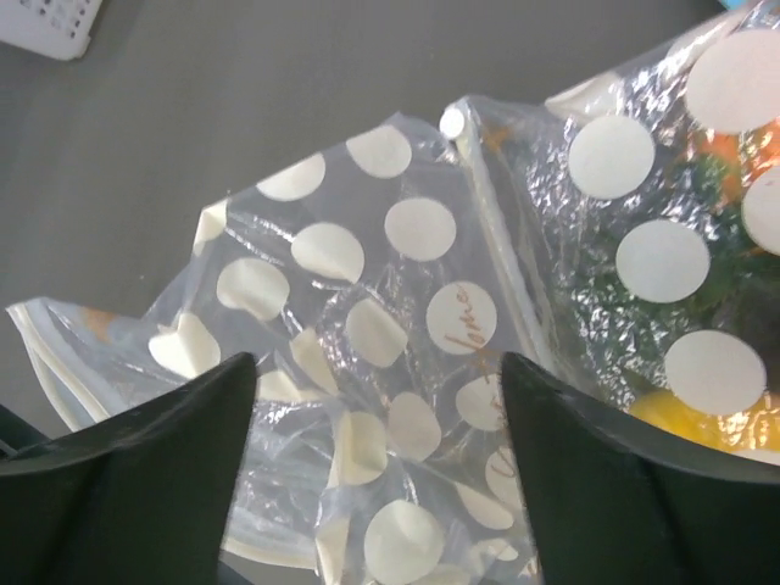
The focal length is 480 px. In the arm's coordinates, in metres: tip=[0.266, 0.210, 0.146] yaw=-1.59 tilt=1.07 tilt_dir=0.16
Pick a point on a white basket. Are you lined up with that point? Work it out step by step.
White basket: at (46, 27)
Spot straight below the gripper: (446, 368)
Error right in the image ≈ -0.300 m
Error up in the image ≈ 0.257 m
Image right, in the arm's axes = (cos(yaw), sin(yaw)) = (cos(-1.59), sin(-1.59)) = (-0.019, -1.000)
Image up, in the arm's axes = (-sin(yaw), cos(yaw)) = (1.000, -0.019)
Move = error right × image right + error up × image up = -0.300 × (-0.019, -1.000) + 0.257 × (1.000, -0.019) = (0.263, 0.295) m
Goal = tip + move = (0.266, 0.210) + (0.263, 0.295) = (0.529, 0.505) m
Distance to move = √(0.263² + 0.295²) = 0.395 m
Lined up (within 0.02 m)? 0.395 ≥ 0.02, so no
